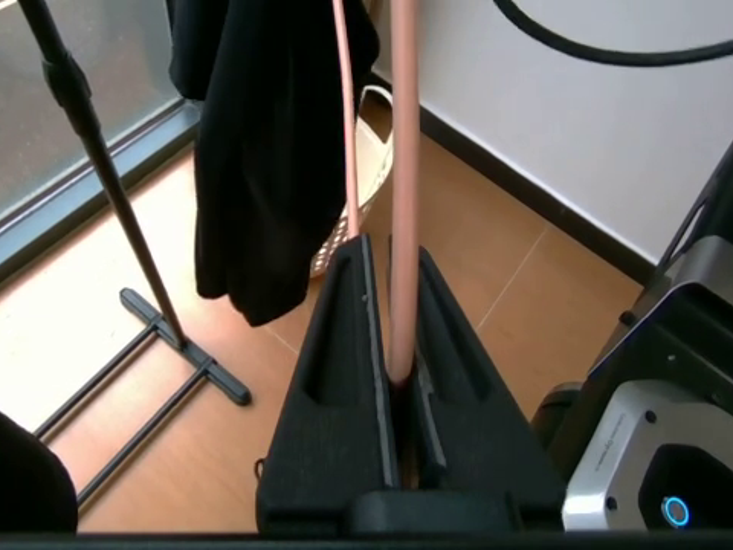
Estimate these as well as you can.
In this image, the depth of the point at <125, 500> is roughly 102.5 cm.
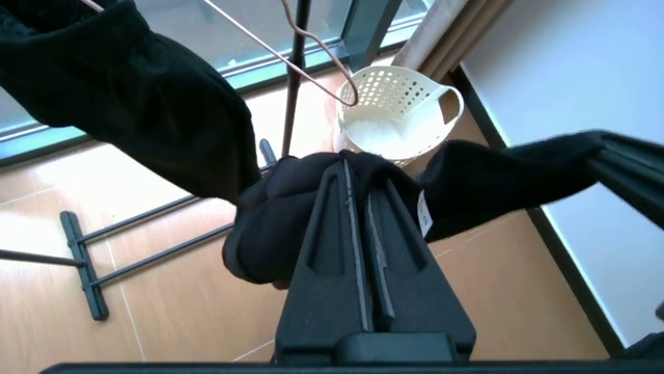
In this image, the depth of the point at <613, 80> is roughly 109.8 cm.
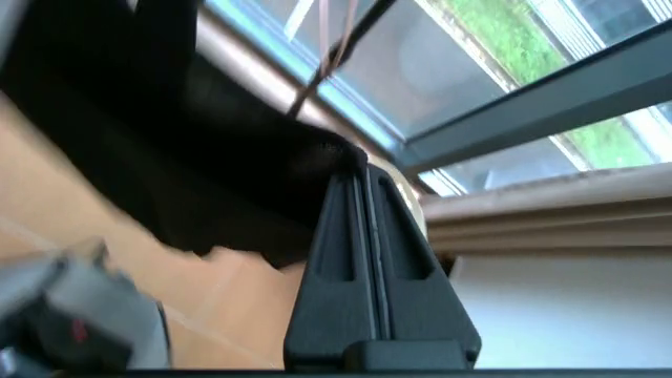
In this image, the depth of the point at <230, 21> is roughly 134.5 cm.
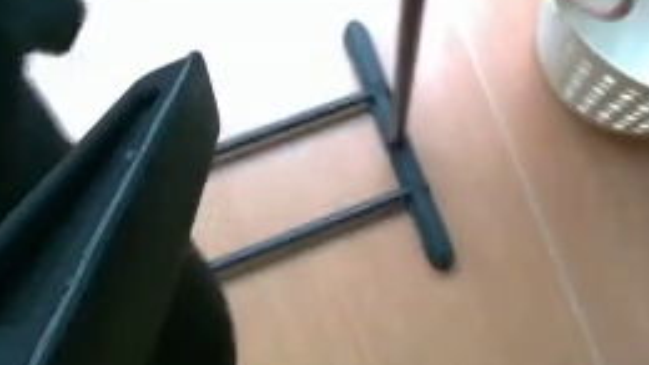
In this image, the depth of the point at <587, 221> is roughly 126.1 cm.
